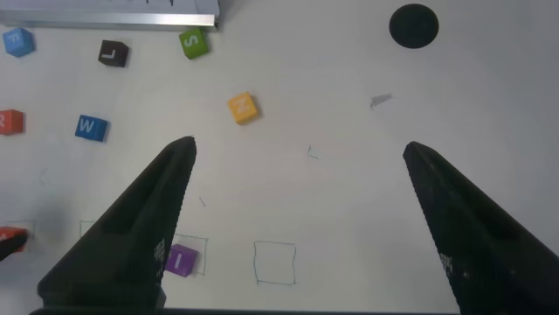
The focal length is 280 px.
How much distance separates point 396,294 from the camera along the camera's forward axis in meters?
0.319

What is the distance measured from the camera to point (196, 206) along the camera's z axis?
1.162ft

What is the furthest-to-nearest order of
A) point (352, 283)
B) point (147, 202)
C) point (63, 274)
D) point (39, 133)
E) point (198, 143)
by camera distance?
point (39, 133) → point (198, 143) → point (352, 283) → point (147, 202) → point (63, 274)

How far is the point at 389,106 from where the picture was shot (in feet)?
1.126

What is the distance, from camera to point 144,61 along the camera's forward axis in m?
0.383

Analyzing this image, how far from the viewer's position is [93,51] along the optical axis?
0.393 metres

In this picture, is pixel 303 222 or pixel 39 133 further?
pixel 39 133

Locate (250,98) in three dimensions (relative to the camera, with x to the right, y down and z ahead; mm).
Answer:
(-33, -76, 345)

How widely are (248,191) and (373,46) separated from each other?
0.238m

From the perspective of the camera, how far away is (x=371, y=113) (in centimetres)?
34.5

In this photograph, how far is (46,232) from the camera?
371 millimetres

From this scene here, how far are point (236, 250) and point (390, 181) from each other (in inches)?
7.96

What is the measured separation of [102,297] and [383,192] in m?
0.315

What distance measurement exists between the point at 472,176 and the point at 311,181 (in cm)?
18.5

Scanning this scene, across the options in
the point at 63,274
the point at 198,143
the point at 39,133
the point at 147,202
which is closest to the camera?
the point at 63,274

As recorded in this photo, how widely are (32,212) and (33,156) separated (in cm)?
7.6

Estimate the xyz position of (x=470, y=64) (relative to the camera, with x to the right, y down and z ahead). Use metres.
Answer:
(0.233, -0.116, 0.339)

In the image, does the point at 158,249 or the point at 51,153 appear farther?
the point at 51,153

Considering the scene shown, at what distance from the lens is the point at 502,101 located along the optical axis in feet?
1.085

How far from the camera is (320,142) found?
34.7cm

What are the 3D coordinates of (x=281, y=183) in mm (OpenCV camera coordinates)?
(5, 27, 347)

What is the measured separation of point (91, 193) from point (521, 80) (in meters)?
0.552

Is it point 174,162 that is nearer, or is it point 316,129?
point 174,162
